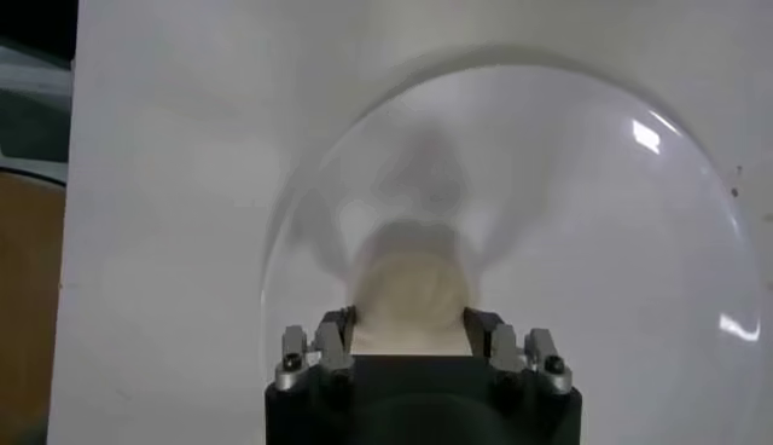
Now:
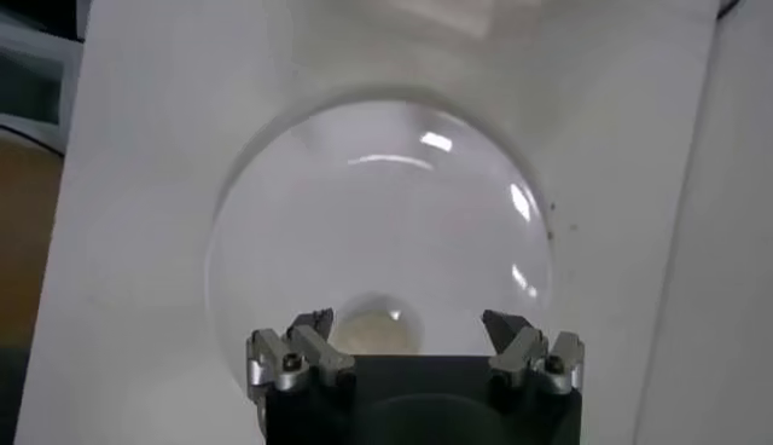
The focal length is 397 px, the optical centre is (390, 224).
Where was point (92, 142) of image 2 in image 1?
[97, 168]
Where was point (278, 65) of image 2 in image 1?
[330, 29]
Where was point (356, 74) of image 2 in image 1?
[440, 25]
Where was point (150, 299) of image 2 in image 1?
[195, 375]
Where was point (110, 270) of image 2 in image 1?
[138, 340]
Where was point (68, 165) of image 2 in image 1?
[70, 203]
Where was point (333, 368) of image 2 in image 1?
on the gripper
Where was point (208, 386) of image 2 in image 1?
out of view
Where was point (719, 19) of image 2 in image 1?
out of view
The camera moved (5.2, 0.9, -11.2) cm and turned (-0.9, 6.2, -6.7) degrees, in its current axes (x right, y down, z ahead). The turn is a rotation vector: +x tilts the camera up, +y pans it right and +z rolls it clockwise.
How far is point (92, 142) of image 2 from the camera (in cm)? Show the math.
Same point in image 1: (97, 168)
Lens distortion: small
Corrected for the turn = (97, 168) rotated by (0.9, -6.2, 6.7) degrees = (34, 116)
Disparity in x = 34 - 92 = -58 px
Pixels from centre = 34 - 390 = -356 px
Depth = (focal length * move right - pixels from centre * move ahead) / disparity = (397 * 5.2 - (-356) * (-11.2)) / (-58) = (2064.4 - 3987.2) / (-58) = -1922.8 / (-58) = 33.2 cm
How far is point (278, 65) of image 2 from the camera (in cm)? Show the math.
Same point in image 1: (330, 29)
Lens distortion: small
Corrected for the turn = (330, 29) rotated by (0.9, -6.2, 6.7) degrees = (309, 9)
Disparity in y = 9 - 65 = -56 px
Pixels from centre = 9 - 224 = -215 px
Depth = (focal length * move down - pixels from centre * move ahead) / disparity = (397 * 0.9 - (-215) * (-11.2)) / (-56) = (357.3 - 2408) / (-56) = -2050.7 / (-56) = 36.6 cm
